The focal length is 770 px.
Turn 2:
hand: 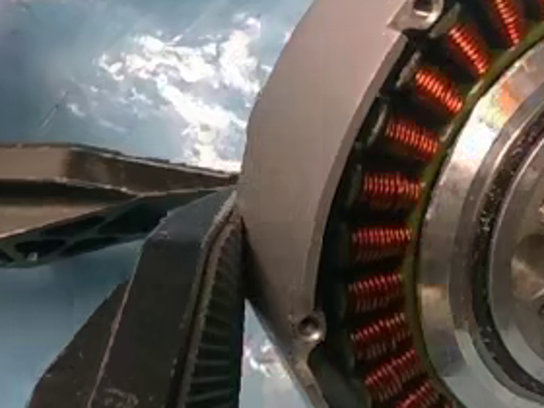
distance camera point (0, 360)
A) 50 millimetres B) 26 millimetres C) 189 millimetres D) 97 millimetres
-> C)
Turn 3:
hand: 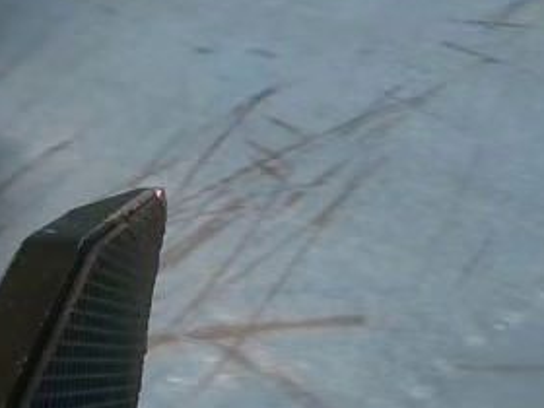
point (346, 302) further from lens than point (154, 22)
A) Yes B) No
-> B)
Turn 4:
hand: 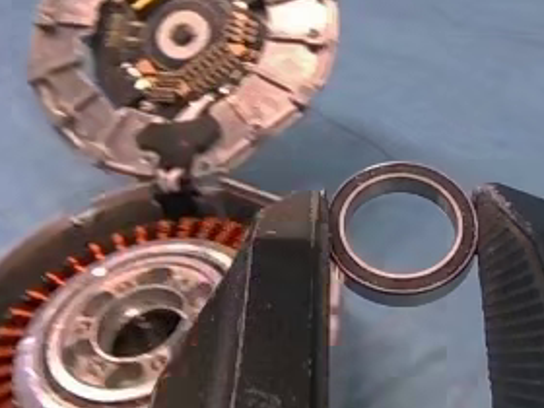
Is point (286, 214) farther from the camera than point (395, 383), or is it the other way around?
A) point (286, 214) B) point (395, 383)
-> B)
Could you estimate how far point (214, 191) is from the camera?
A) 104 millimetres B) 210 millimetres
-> B)
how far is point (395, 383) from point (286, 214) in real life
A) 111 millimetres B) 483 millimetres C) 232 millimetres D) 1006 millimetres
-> A)
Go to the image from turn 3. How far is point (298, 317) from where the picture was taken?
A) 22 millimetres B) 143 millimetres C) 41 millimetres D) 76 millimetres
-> B)
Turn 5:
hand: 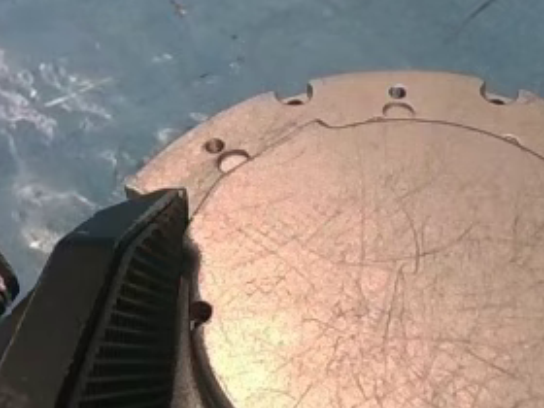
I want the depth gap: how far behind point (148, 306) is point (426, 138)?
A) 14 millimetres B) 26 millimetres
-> B)
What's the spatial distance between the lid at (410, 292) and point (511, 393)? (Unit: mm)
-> 17 millimetres.
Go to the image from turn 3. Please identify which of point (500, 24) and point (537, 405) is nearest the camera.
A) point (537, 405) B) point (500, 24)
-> A)
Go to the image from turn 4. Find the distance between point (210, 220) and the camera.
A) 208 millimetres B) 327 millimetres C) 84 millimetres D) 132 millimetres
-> A)
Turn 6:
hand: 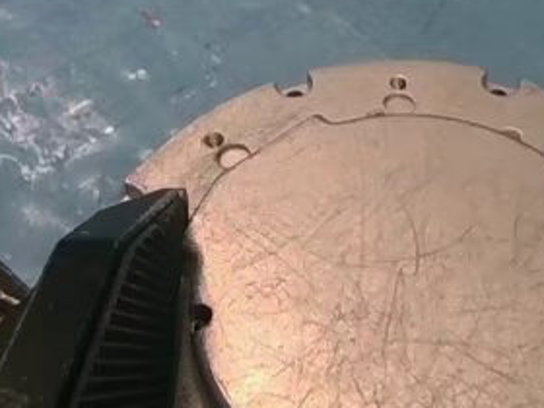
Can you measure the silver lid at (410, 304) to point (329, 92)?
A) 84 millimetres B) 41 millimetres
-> B)
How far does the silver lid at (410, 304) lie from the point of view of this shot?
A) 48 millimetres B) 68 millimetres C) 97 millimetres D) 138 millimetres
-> C)
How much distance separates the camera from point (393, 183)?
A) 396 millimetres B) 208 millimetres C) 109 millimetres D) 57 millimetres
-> C)
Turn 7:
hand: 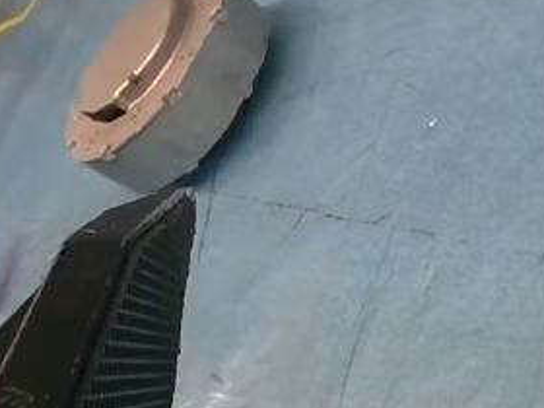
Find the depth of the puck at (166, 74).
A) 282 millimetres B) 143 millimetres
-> A)
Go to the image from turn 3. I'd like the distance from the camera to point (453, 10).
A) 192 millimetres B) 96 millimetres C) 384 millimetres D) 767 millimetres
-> A)
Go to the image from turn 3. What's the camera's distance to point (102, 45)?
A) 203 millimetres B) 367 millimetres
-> A)
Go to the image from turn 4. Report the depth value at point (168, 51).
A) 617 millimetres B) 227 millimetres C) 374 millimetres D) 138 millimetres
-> B)
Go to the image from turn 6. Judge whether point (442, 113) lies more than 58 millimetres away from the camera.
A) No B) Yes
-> B)
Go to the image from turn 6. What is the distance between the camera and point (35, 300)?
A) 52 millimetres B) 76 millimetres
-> B)
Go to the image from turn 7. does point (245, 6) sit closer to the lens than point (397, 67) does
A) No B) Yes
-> A)
